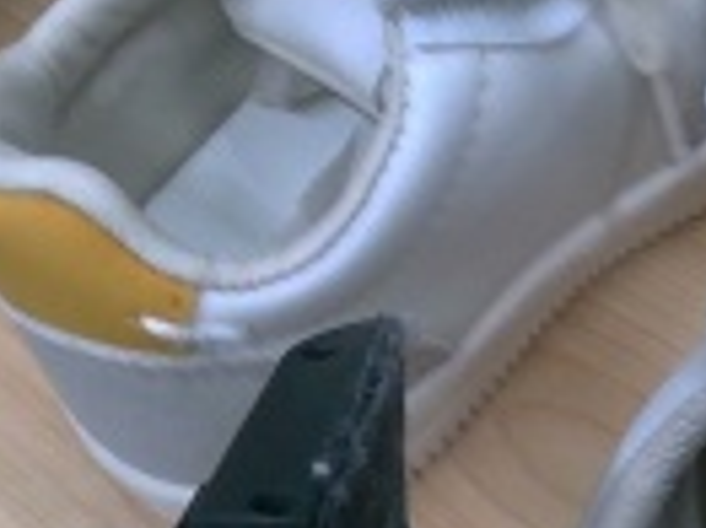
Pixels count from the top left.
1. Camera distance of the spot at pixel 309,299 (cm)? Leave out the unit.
13.2
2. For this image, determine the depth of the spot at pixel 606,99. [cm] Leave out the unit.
14.1
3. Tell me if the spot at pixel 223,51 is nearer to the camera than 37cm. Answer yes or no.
Yes
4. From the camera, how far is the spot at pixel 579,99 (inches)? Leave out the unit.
5.5
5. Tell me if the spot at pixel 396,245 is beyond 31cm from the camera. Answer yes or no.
No
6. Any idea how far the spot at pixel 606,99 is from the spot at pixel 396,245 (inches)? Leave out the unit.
1.3
